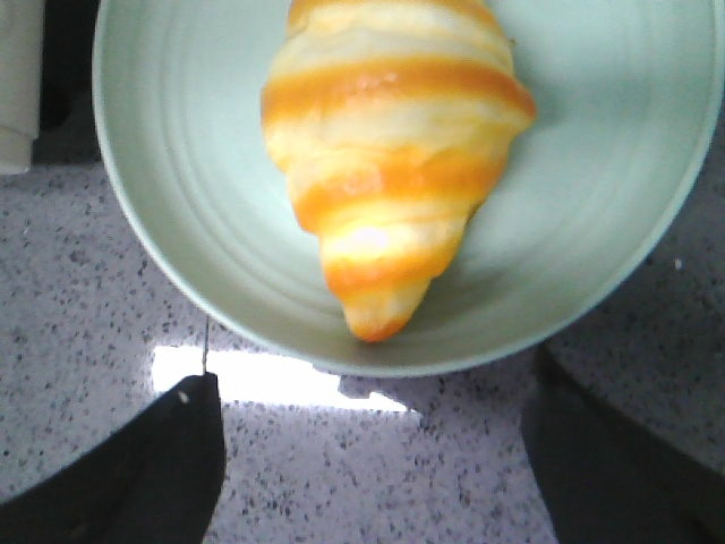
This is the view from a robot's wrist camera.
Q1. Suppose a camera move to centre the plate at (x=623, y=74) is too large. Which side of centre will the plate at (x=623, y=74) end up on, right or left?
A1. Left

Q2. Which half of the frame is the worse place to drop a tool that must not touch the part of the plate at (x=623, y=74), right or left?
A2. Right

